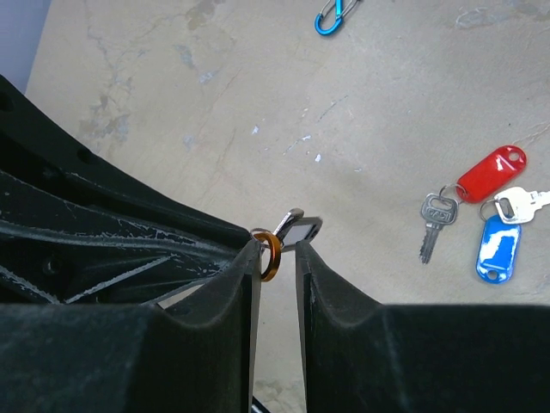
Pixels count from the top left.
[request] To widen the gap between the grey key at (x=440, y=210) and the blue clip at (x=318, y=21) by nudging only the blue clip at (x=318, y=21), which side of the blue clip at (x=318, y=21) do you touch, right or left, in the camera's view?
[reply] right
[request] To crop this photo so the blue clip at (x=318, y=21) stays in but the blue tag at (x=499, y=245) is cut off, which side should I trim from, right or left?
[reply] right
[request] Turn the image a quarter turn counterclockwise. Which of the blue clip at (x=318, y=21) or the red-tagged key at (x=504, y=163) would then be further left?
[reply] the blue clip
